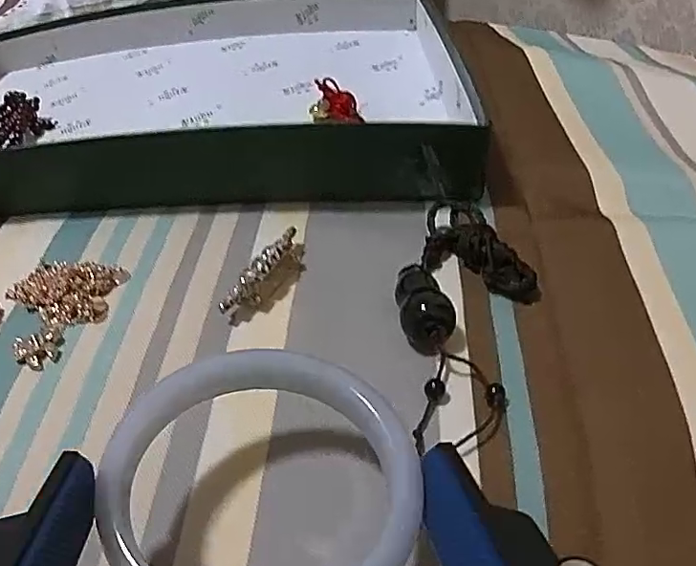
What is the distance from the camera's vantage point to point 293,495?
140 mm

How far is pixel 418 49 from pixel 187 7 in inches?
6.30

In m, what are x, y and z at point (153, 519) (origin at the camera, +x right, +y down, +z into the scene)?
(-0.048, 0.060, 0.133)

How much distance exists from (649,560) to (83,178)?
0.24m

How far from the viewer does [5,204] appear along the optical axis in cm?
22.8

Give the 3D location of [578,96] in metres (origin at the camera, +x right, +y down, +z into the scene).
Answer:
(0.138, -0.109, 0.313)

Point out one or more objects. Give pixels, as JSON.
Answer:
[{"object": "white bangle", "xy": [259, 500]}, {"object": "dark beaded cord", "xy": [431, 314]}]

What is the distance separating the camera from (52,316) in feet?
0.61

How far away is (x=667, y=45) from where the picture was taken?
0.71 meters

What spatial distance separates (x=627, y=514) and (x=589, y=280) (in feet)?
0.30

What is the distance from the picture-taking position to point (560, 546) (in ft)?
0.42

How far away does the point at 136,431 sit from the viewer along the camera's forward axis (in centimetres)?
11.8

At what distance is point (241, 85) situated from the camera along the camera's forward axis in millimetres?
320

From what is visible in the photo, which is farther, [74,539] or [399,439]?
[399,439]

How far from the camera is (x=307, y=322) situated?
7.28 inches

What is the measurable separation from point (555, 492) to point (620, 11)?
2.754ft

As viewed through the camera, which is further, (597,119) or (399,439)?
(597,119)
